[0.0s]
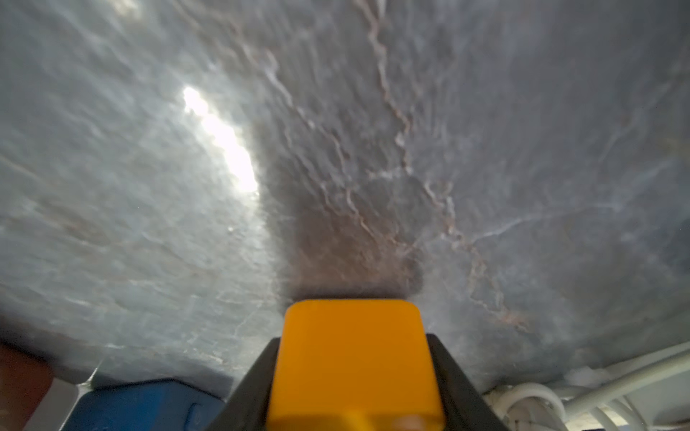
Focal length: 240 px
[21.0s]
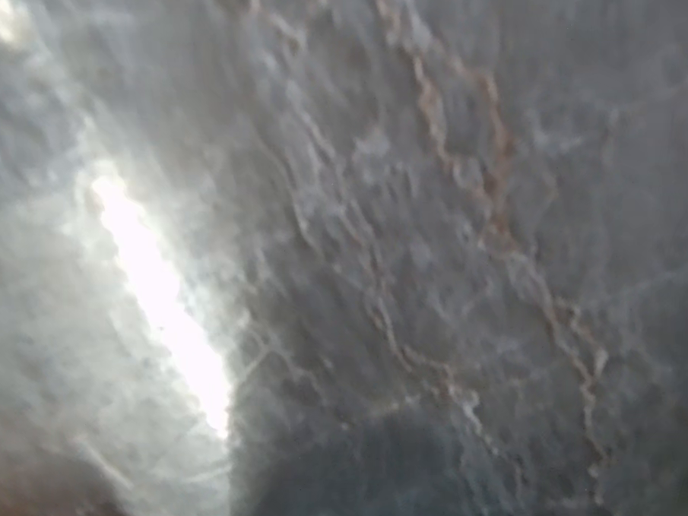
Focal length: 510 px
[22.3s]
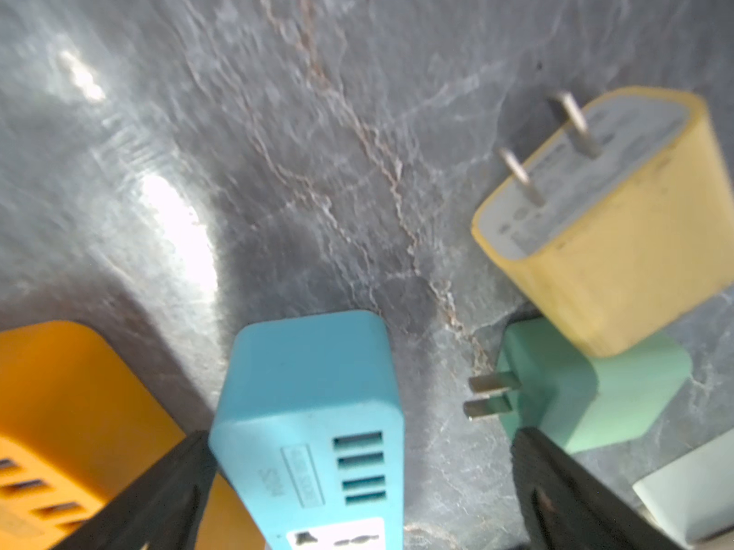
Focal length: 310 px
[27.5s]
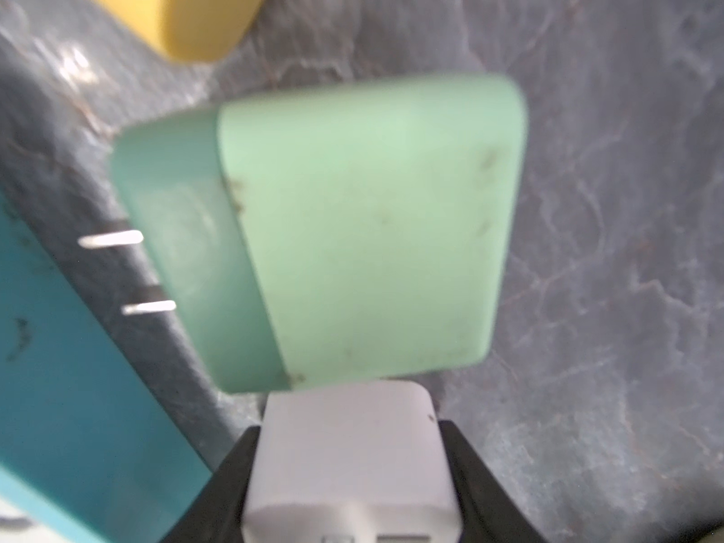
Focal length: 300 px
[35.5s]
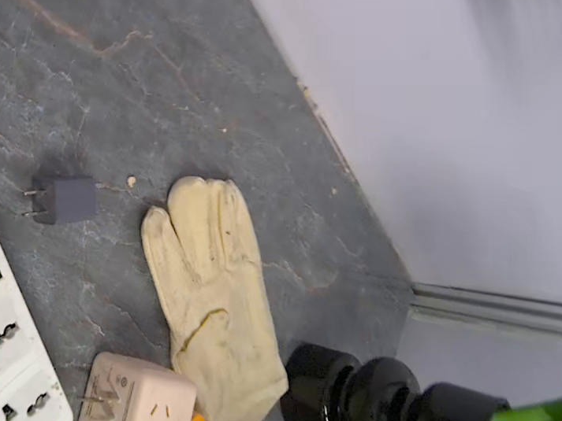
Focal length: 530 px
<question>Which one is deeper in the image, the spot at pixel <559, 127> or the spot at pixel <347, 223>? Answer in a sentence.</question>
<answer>My answer is the spot at pixel <347, 223>.</answer>
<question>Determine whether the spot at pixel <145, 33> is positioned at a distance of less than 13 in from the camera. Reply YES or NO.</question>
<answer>NO</answer>
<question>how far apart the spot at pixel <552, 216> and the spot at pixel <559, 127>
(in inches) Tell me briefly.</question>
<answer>Looks like 5.4 in.</answer>
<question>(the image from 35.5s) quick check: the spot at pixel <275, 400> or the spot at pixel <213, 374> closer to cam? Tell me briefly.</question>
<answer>The spot at pixel <213, 374>, I think.</answer>
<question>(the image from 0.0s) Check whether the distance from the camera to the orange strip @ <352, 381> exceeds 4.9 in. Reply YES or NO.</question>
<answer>NO</answer>
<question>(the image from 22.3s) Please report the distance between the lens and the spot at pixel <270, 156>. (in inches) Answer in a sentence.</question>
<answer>I'd estimate 2.8 in.</answer>
